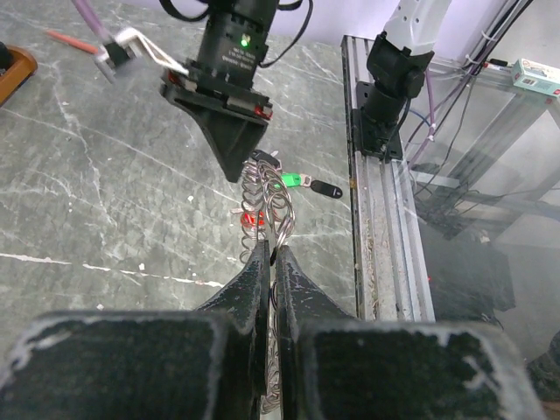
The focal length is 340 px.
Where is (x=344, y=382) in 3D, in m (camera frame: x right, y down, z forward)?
(0.006, 0.015, 0.030)

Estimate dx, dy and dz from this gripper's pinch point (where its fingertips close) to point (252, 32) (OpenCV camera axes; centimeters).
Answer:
(-2.5, -17.7, 15.1)

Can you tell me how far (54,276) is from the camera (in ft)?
1.22

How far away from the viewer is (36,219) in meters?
0.41

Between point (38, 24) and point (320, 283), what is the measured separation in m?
0.69

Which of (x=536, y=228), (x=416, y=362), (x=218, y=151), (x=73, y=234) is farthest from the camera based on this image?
(x=536, y=228)

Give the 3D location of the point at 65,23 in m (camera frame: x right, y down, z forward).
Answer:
(-0.410, -0.362, 0.649)

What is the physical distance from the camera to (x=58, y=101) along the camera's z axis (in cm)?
52.5

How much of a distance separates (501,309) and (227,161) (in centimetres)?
39.3

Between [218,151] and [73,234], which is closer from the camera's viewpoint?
[218,151]

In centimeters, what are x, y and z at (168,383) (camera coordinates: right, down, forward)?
(-1.0, 1.5, 3.0)

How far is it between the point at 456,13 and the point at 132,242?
2.644 ft

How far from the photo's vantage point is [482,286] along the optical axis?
0.45 m

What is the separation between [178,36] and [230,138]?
46.7 centimetres

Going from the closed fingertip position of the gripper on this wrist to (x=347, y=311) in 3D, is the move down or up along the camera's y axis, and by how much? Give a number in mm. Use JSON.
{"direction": "down", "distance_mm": 97}

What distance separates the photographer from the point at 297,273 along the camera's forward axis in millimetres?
110

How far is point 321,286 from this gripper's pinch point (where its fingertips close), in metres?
0.28

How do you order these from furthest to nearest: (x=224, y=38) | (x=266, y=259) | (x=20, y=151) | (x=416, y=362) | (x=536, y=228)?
(x=536, y=228)
(x=20, y=151)
(x=224, y=38)
(x=266, y=259)
(x=416, y=362)

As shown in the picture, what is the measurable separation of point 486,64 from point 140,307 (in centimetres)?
91.3

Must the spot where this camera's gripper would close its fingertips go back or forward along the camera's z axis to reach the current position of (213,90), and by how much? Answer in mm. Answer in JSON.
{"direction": "forward", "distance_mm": 147}

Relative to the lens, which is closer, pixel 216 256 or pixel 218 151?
pixel 218 151

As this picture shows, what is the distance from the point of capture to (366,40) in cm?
79.6

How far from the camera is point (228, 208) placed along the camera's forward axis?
0.46 m

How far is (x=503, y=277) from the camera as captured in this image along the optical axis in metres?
0.47

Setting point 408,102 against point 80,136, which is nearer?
point 80,136

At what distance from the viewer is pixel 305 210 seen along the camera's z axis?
479mm

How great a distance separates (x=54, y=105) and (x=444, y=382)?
63.2 cm
